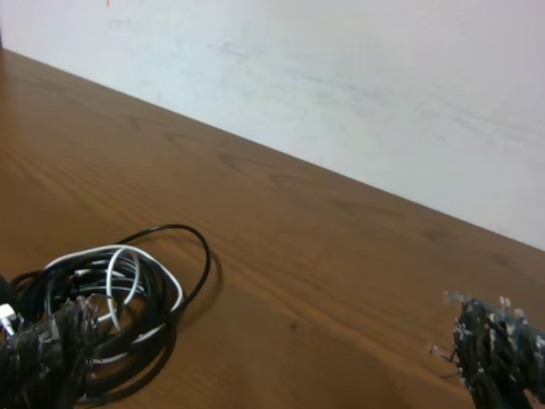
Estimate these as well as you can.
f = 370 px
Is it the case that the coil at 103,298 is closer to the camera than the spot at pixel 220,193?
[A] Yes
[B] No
A
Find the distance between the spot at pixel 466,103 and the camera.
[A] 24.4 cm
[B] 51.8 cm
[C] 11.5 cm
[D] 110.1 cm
B
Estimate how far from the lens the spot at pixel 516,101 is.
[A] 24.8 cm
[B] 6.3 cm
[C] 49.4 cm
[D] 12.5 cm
C
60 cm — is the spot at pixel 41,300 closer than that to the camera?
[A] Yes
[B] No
A
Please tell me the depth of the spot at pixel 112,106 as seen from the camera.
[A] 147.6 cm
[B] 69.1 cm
B
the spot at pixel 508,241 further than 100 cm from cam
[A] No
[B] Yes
A
